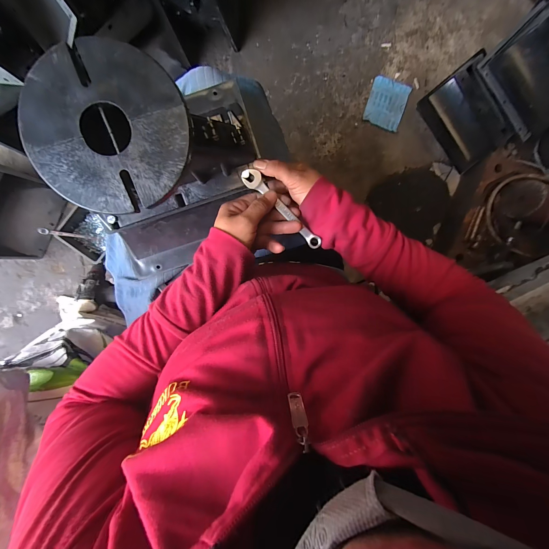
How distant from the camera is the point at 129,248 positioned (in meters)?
0.405

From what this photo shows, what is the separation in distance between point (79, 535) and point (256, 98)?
52.0 cm

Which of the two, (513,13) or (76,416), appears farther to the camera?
(513,13)

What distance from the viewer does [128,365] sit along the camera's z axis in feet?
0.973

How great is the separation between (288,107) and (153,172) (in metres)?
0.752

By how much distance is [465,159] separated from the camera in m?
0.785

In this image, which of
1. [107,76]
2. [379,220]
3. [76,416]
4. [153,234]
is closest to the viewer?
[107,76]

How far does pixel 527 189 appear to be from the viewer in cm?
72.5

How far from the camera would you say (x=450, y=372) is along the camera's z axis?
0.569ft

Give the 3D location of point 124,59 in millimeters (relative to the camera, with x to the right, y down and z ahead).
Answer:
(-107, -153, 190)

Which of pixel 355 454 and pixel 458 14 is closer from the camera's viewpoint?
pixel 355 454

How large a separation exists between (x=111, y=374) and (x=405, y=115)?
3.283 feet

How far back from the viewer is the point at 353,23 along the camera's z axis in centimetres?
79.1

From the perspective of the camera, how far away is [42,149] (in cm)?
19.2

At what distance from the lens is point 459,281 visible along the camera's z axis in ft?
1.086

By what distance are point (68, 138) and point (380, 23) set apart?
39.42 inches

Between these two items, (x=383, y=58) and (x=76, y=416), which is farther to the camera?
(x=383, y=58)

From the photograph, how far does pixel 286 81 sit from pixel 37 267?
0.938 m

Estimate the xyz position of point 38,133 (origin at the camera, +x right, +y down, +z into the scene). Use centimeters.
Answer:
(-16.7, -10.0, 18.9)

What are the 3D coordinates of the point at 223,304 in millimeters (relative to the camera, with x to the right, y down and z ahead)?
(-63, 36, 325)

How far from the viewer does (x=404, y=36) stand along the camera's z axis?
0.801 metres

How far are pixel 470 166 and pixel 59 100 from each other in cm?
97.0

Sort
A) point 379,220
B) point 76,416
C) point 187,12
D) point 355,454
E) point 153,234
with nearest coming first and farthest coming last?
point 355,454
point 76,416
point 379,220
point 153,234
point 187,12
